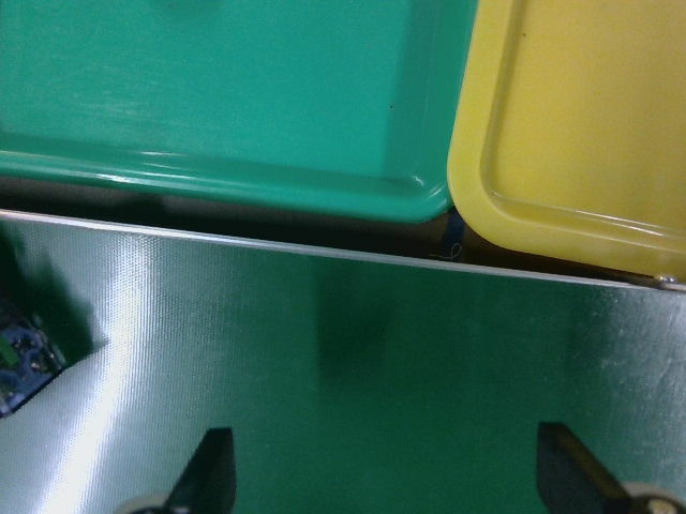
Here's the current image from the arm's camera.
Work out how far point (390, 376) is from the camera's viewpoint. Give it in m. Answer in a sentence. Looking through the camera, point (390, 376) is about 0.183m away.
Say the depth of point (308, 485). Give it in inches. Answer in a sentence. The range from the camera to point (308, 485) is 7.3in.
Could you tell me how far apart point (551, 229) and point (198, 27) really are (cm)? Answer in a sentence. From point (551, 229) to point (198, 27) it is 19.0cm.
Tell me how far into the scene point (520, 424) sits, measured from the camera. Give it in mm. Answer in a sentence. Measured from the camera, point (520, 424) is 184mm away.
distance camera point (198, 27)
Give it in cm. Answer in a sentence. The z-distance from the camera to point (198, 27) is 23.8cm.
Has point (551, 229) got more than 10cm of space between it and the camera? Yes.
